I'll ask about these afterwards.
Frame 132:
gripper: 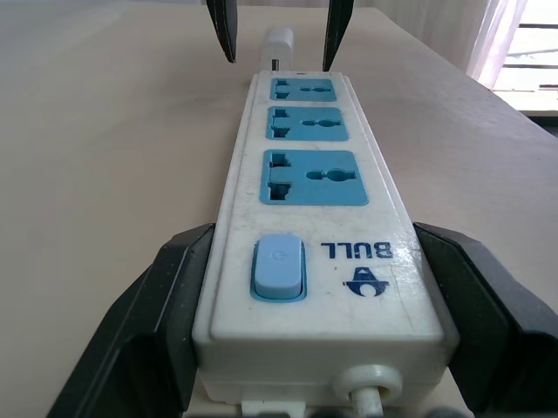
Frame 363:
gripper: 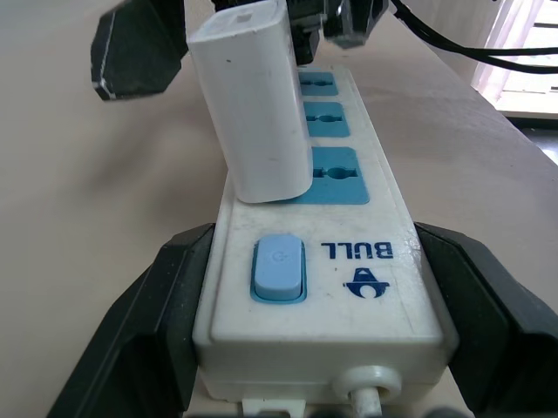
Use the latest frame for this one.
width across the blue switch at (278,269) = 1.2 cm
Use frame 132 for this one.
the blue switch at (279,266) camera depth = 8.0 cm
